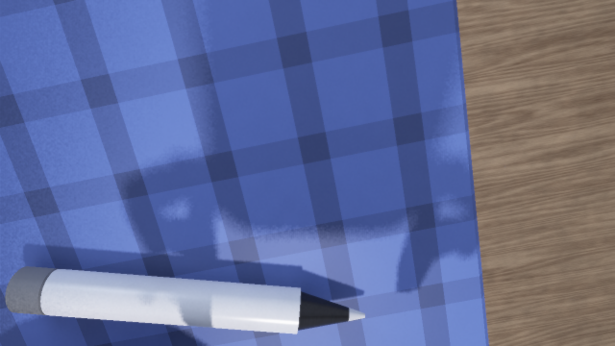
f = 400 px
From where this photo was taken, how far away is point (34, 138)? Use inches. Return JSON.
Answer: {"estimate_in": 5.9}
Which is the closer of the two, point (96, 28) or point (418, 256)? Return JSON.
Answer: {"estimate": "point (96, 28)"}
Looking at this photo, what's the depth of the marker at (170, 301)? Use inches. Return JSON.
Answer: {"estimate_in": 6.0}
Looking at this photo, would you say point (546, 166) is nearer to the camera than point (83, 32)? Return JSON.
Answer: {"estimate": false}
I'd like the distance from the camera to point (173, 315). Use inches. Return JSON.
Answer: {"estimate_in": 6.0}
Depth estimate for point (253, 90), please. Use inches. Return JSON.
Answer: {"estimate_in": 5.8}
For the log: distance between point (418, 256) and the marker at (170, 301)? Use inches. Return JSON.
Answer: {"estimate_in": 3.9}
